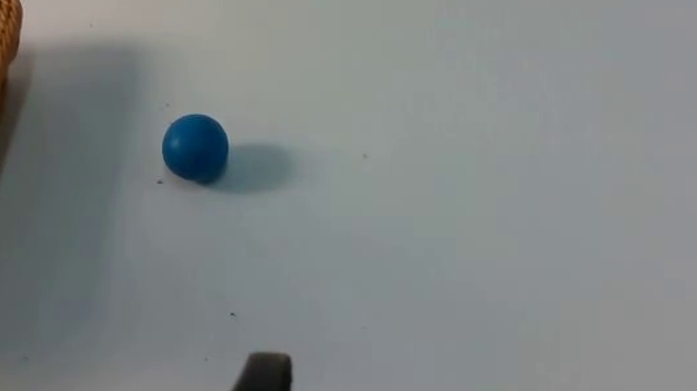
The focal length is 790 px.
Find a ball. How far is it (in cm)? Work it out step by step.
Position in the image: (193, 147)
Endpoints: (162, 149), (229, 149)
Apparent size = 229 - 162 = 67 px
Real size ~ 4.0 cm
Depth = focal length * real size / apparent size = 790 * 4.0 / 67 = 47.2 cm
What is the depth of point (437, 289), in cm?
41.7
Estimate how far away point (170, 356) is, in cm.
40.7
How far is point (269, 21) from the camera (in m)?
0.592
